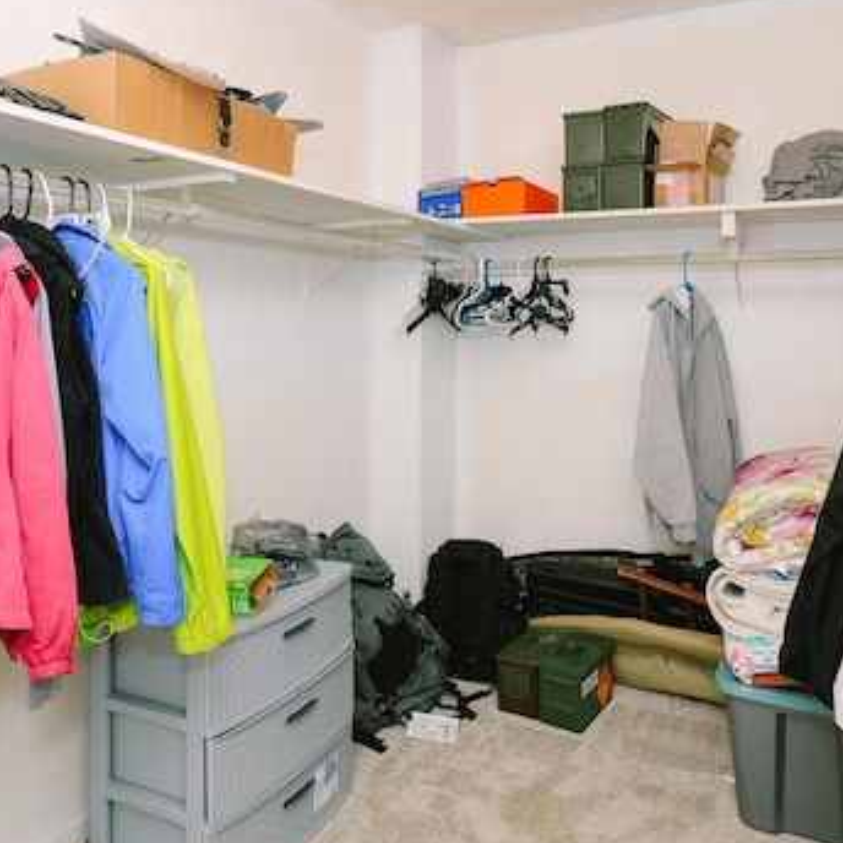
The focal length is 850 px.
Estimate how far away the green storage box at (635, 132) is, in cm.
302.0
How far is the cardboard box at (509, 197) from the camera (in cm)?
317.8
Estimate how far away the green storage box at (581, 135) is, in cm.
311.1
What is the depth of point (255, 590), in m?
2.13
